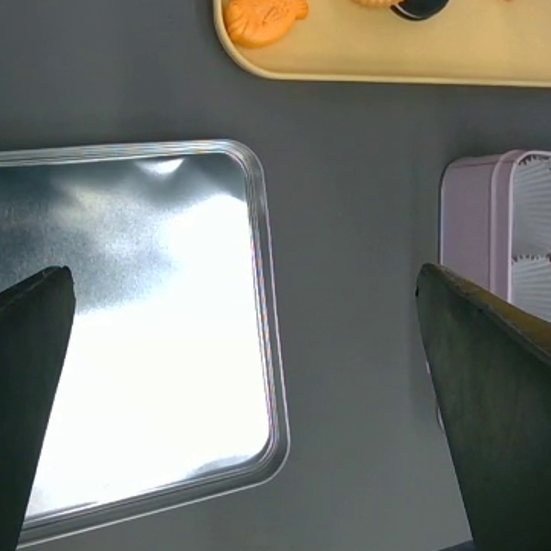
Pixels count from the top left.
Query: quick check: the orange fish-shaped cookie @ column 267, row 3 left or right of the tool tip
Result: Right
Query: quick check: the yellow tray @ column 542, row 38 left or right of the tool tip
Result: Right
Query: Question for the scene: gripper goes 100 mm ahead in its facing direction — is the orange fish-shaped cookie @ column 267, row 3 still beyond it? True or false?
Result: True
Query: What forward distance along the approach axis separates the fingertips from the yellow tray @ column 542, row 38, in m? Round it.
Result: Around 0.27 m
